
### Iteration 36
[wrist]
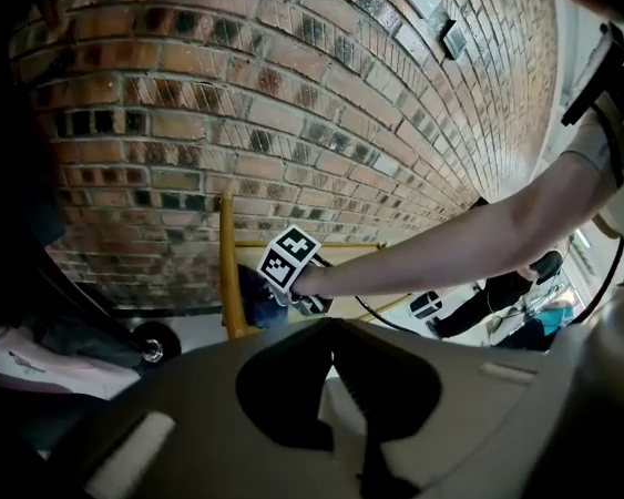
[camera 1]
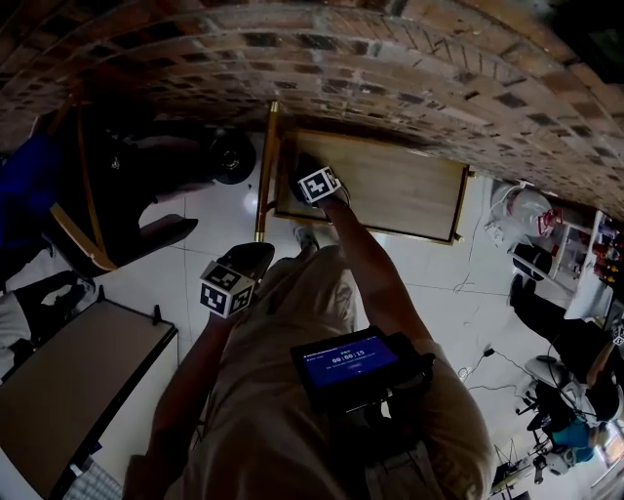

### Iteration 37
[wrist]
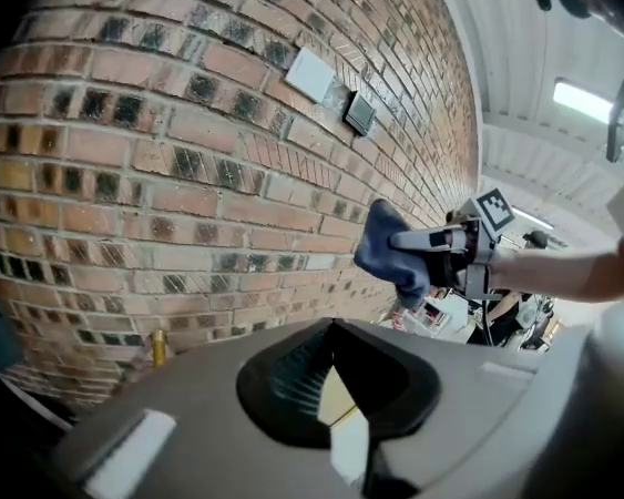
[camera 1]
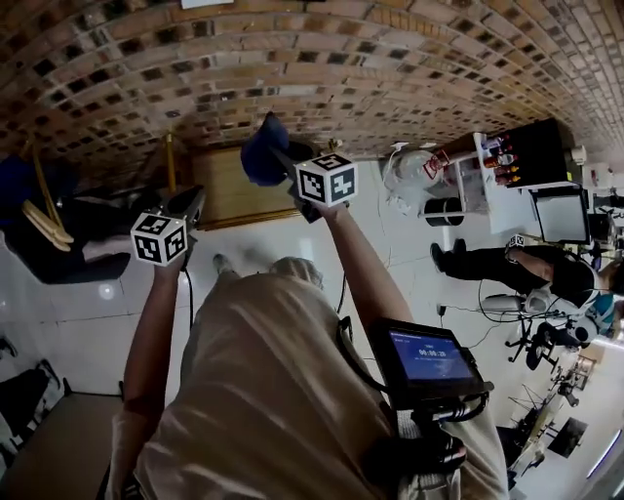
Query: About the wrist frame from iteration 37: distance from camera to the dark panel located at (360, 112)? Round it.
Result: 13in
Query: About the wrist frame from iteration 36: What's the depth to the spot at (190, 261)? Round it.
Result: 20in
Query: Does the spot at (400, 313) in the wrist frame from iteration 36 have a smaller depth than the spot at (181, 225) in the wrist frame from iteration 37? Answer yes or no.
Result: no
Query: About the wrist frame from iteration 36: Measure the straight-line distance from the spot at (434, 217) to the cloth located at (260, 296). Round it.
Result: 45in
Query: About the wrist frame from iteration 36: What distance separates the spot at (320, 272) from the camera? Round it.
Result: 11in
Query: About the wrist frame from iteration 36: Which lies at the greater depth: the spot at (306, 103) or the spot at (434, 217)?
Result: the spot at (434, 217)
